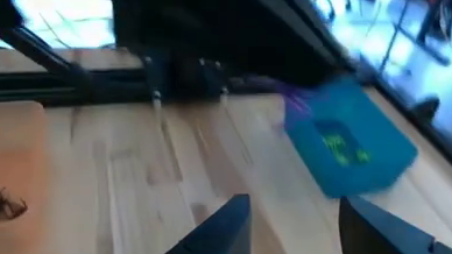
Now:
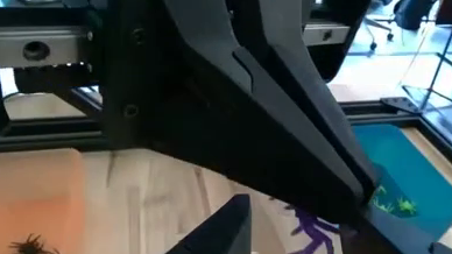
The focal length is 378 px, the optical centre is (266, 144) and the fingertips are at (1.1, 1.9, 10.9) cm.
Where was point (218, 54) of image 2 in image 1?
out of view
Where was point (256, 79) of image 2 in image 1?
out of view
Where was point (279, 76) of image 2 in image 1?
out of view
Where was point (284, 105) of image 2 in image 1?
[271, 0]
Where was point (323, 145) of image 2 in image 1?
[305, 29]
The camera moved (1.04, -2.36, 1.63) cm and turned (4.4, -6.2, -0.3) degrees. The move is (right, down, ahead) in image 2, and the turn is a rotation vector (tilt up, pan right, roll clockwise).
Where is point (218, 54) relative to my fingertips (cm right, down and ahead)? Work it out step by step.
In image 1: out of view, so can't triangulate
Estimated depth ≈ 10.0 cm
Right of the camera = (x − centre x) × depth ÷ focal length = (218 − 266) × 10.0 ÷ 378 = -1.3 cm
Down from the camera = (y − centre y) × depth ÷ focal length = (54 − 144) × 10.0 ÷ 378 = -2.4 cm
Offset = (right, down, depth) − fingertips = (-1.3, -2.4, 10.0) − (1.1, 1.9, 10.9) = (-2.4, -4.3, -0.9) cm
Between the fingers? no
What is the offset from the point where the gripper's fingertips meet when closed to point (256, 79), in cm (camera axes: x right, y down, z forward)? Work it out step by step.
In image 1: out of view, so can't triangulate
Estimated depth ≈ 9.9 cm
Right of the camera = (x − centre x) × depth ÷ focal length = (256 − 266) × 9.9 ÷ 378 = -0.3 cm
Down from the camera = (y − centre y) × depth ÷ focal length = (79 − 144) × 9.9 ÷ 378 = -1.7 cm
Offset = (right, down, depth) − fingertips = (-0.3, -1.7, 9.9) − (1.1, 1.9, 10.9) = (-1.4, -3.6, -1.0) cm
Between the fingers? no
